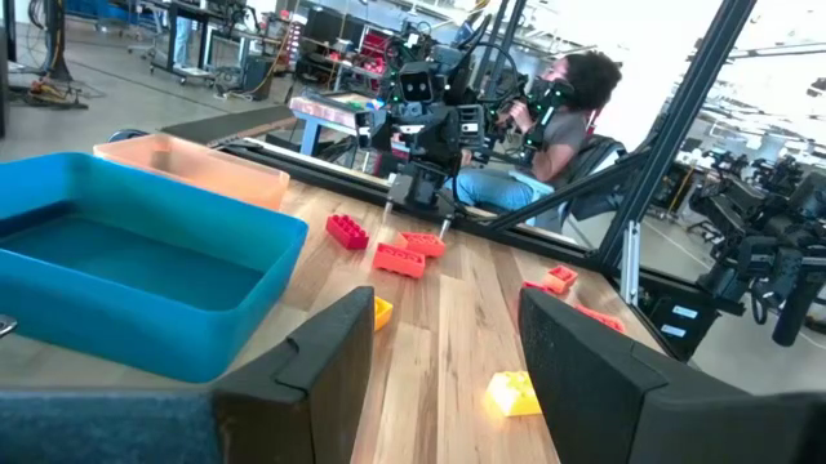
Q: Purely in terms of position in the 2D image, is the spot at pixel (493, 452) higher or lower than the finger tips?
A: lower
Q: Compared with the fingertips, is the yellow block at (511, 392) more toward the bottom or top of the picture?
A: bottom
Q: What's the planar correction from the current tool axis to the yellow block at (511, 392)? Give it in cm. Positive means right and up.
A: (+7.1, -19.1)
